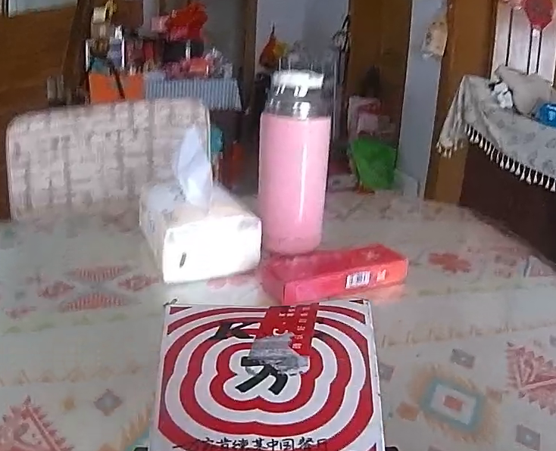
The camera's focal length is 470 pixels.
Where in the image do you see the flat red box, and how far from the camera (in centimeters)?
335,273, 40.4cm
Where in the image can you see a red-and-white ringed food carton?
267,440
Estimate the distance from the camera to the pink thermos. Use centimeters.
In this image, the depth of the pink thermos is roughly 45.2cm.
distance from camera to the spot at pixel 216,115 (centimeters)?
The spot at pixel 216,115 appears at a camera distance of 304.1cm.
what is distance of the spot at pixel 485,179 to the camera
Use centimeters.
The range from the camera to the spot at pixel 485,179 is 162.6cm.
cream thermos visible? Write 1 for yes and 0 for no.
0
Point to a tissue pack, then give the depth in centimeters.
199,231, 41.0cm
